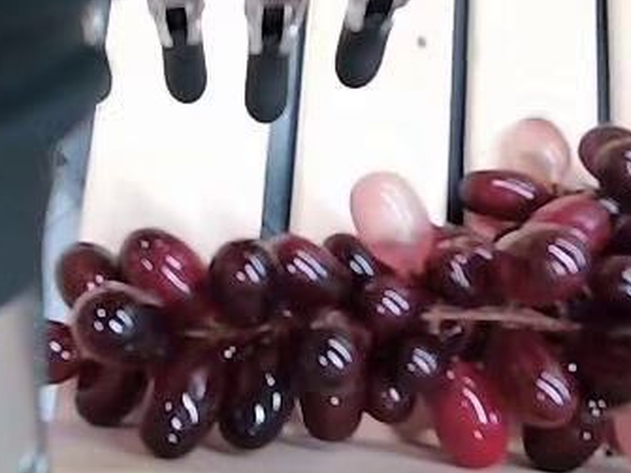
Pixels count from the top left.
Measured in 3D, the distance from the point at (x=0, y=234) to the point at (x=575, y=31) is 278 mm.
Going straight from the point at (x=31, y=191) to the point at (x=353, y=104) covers 186 mm.
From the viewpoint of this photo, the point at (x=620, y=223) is 192 mm away.
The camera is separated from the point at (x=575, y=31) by 280 mm.
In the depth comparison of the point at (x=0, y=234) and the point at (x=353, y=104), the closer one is the point at (x=0, y=234).
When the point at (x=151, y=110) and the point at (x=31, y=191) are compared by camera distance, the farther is the point at (x=151, y=110).
